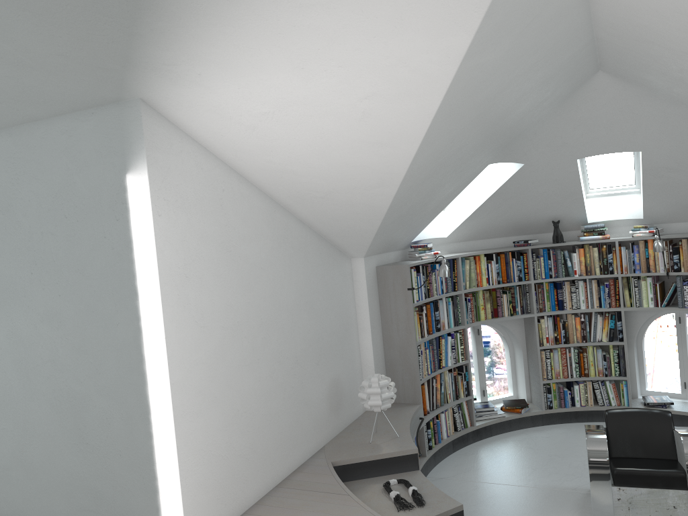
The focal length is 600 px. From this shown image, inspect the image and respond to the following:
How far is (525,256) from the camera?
22.3ft

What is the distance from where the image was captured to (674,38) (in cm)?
316

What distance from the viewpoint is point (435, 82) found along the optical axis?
9.72 feet

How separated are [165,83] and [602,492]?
425 cm

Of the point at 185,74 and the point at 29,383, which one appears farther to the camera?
the point at 29,383

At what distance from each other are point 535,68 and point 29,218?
3.28m

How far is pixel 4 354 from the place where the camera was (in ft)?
12.9

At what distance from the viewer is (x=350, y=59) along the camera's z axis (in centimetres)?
284

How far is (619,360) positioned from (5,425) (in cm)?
600

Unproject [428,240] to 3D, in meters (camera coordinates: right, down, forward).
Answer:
(0.92, 0.00, 6.50)

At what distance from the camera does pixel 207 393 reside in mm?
3636

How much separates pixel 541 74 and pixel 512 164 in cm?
210

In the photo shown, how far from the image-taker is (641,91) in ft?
16.0

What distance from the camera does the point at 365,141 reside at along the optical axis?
11.7ft

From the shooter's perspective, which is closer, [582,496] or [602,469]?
[602,469]

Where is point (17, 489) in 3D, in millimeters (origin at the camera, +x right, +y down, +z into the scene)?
(-2167, 1656, 3956)

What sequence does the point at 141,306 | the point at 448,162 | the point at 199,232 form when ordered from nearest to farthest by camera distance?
the point at 141,306
the point at 199,232
the point at 448,162

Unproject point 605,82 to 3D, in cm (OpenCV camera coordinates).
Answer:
(219, -132, 499)

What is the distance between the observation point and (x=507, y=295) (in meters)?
6.77

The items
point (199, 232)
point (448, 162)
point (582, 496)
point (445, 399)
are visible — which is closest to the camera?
point (199, 232)

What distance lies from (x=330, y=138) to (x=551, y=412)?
15.7 feet

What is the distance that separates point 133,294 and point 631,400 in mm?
5857

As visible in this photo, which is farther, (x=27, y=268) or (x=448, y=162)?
(x=448, y=162)
